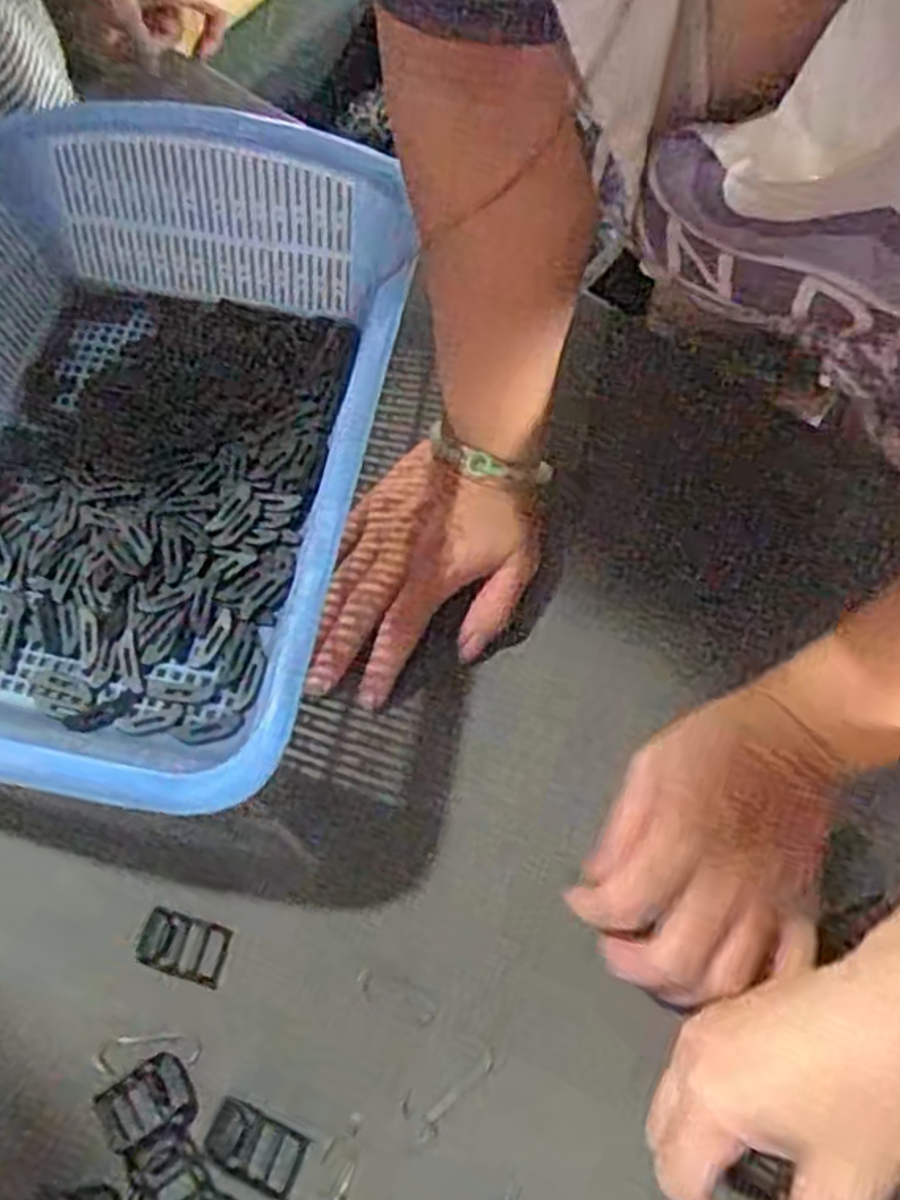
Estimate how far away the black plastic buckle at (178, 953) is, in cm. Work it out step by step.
Edges: (140, 931), (227, 960)
Physical size ≈ 4.3 cm
Size in pixels = √((227 - 140)² + (960 - 931)²) = 92 px
Focal length ≈ 930 px
Distance from the camera = focal length · physical size / size in pixels = 930 · 4.3 / 92 = 43.5 cm
